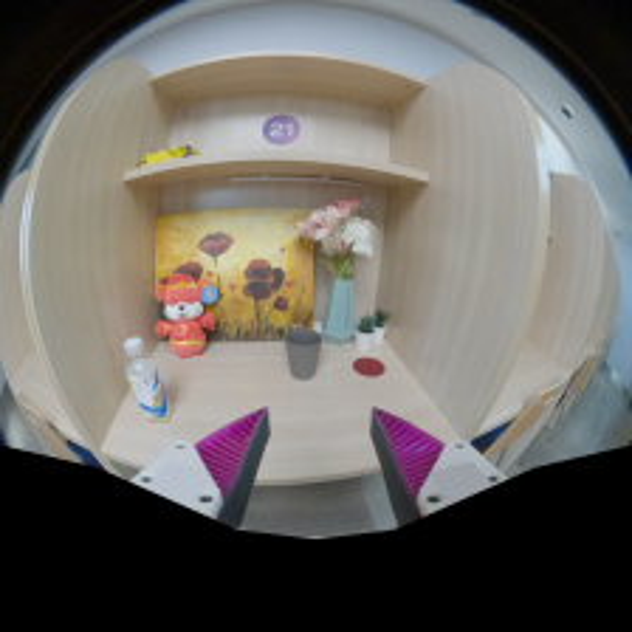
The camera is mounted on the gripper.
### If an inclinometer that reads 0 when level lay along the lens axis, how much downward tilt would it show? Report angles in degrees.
23 degrees.

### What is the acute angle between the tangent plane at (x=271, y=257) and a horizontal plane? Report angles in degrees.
77 degrees.

